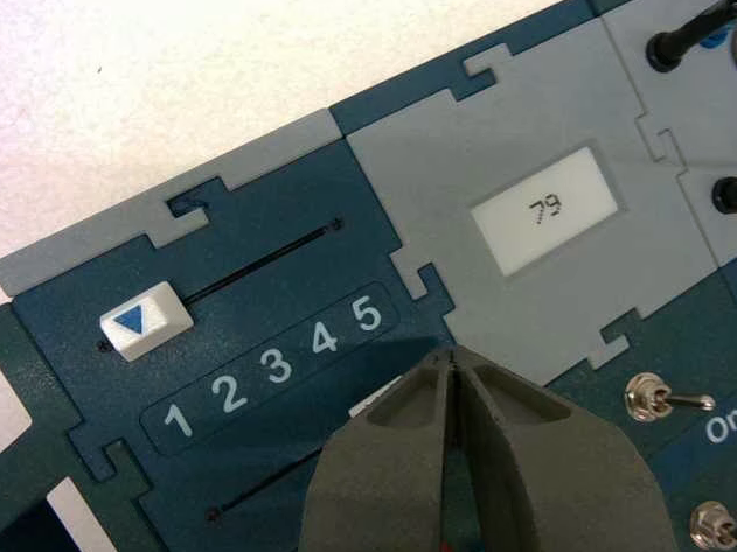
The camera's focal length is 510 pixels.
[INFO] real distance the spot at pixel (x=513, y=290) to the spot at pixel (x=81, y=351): 13 centimeters.
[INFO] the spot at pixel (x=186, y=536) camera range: 14 centimeters.
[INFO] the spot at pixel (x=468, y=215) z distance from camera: 16 centimeters.
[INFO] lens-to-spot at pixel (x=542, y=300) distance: 16 centimeters.
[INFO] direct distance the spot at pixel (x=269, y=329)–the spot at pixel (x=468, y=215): 7 centimeters.
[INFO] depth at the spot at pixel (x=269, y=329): 15 centimeters.
